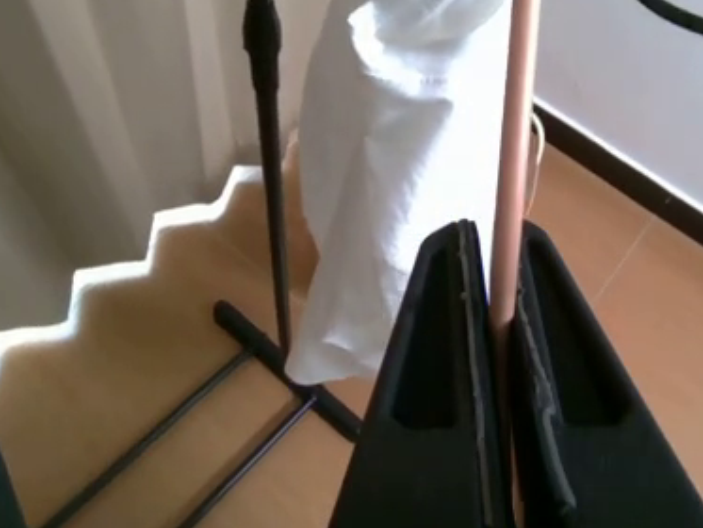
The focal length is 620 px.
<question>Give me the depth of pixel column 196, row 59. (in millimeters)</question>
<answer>approximately 1114mm</answer>
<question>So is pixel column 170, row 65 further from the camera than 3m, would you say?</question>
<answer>no</answer>
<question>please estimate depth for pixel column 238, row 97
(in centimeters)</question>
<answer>approximately 127.4cm</answer>
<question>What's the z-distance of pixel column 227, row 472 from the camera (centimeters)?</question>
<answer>approximately 113.2cm</answer>
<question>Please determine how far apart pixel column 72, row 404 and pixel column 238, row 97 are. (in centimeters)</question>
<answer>approximately 65.5cm</answer>
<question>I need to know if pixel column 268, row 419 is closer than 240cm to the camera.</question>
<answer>yes</answer>
